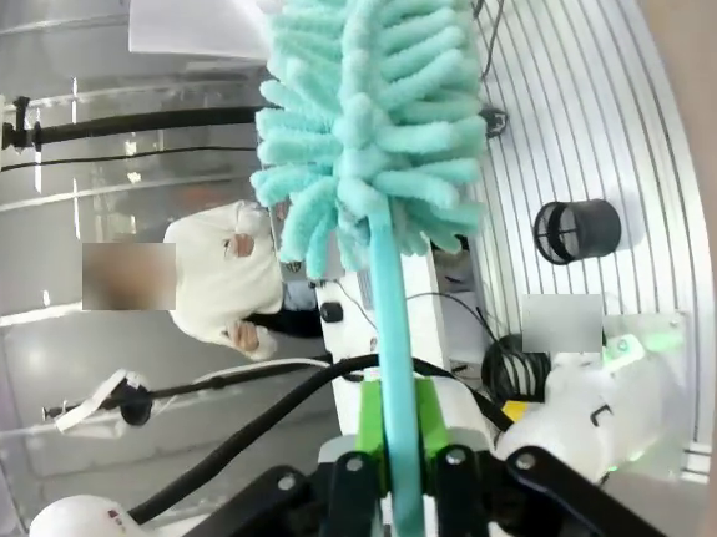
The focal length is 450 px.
At what distance from the camera does pixel column 553, row 232 appear in cm?
51.1

How far does the camera sit from pixel column 422, row 232 in cm?
14.8

Depth-wise, which is further back, pixel column 13, row 314 or pixel column 352, row 234?
pixel column 13, row 314

Pixel column 655, row 288: more than 19 centimetres from the lens or not?
Yes.

What is the distance between the camera and pixel column 584, row 441 in cm?
39.0

